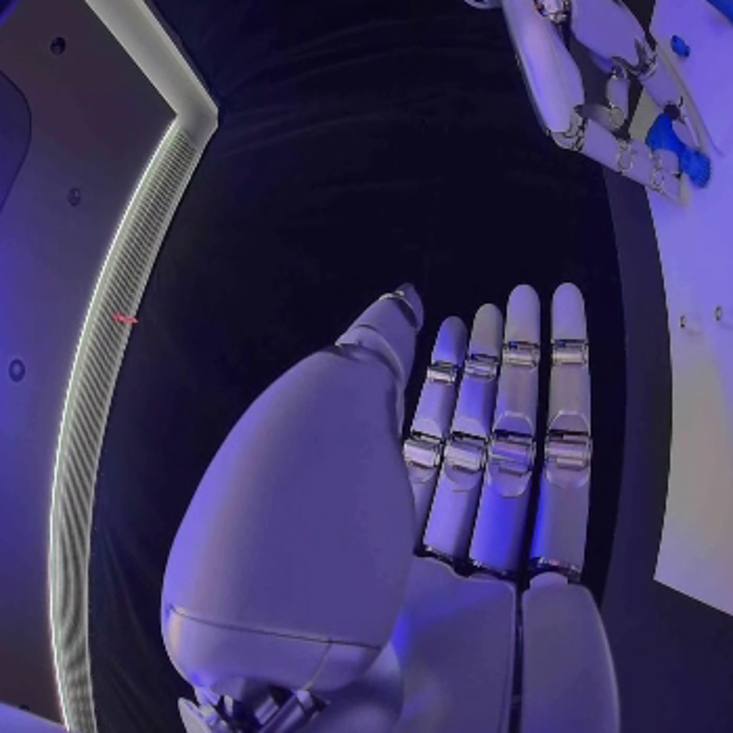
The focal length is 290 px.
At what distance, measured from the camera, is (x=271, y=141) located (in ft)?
3.154

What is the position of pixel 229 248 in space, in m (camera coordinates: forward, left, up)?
(0.861, 0.452, 0.319)

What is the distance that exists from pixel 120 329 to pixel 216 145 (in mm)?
797

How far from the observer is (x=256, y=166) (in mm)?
942

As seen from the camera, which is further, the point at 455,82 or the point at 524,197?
the point at 455,82

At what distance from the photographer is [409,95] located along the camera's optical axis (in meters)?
0.826

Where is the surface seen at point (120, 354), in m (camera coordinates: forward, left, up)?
(0.913, 1.003, 0.053)

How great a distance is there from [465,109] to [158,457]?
1.314 metres

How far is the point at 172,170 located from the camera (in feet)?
3.400

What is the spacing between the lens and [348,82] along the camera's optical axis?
93.5 cm

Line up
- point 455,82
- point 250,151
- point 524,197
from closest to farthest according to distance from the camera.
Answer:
point 524,197 < point 455,82 < point 250,151

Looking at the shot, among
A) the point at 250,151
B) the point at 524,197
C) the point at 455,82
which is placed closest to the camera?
the point at 524,197

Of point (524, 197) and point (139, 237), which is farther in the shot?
point (139, 237)

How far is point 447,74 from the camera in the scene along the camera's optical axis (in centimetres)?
80.9

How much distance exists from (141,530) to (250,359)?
0.633 metres

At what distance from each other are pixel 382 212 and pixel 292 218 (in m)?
0.278

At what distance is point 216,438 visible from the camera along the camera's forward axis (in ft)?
2.280

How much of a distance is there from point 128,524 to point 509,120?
1.641 meters

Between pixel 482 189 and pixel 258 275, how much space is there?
641 millimetres

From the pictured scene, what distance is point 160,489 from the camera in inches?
28.42

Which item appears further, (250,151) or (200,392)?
(250,151)

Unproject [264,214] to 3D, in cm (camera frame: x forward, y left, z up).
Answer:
(84.7, 32.5, 39.5)

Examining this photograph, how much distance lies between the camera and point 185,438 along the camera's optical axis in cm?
73.1
